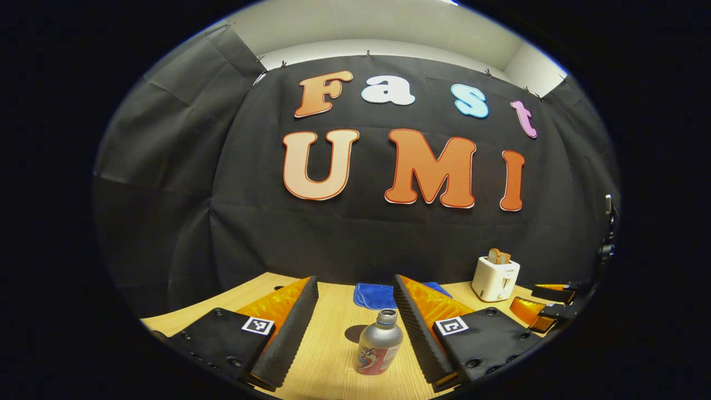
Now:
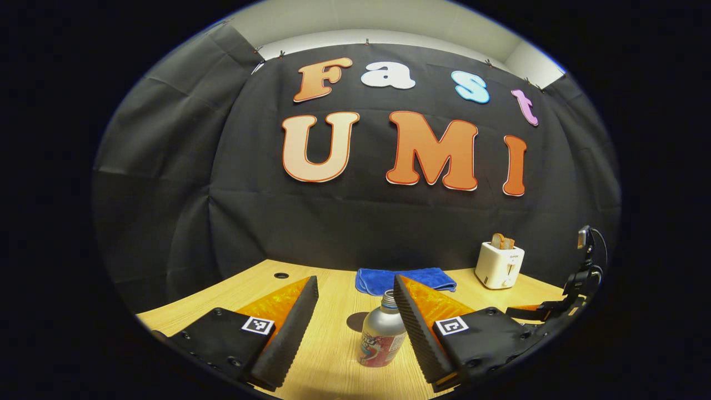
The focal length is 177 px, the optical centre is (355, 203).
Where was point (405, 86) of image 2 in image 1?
[404, 102]
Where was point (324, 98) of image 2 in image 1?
[324, 114]
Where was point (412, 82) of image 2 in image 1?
[412, 98]
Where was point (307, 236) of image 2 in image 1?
[307, 252]
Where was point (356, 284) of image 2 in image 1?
[354, 298]
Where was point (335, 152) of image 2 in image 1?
[335, 171]
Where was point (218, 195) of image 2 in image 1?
[219, 208]
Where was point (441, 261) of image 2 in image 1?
[438, 276]
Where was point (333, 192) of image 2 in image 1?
[333, 210]
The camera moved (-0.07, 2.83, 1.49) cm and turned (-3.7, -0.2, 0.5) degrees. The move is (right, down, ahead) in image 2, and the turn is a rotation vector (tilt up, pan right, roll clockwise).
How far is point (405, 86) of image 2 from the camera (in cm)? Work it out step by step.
Same point in image 1: (404, 102)
Lens distortion: too large to triangulate
Depth by eye: about 53.1 cm
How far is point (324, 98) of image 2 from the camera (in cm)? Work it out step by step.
Same point in image 1: (324, 114)
Lens distortion: too large to triangulate
Depth by eye: about 55.9 cm
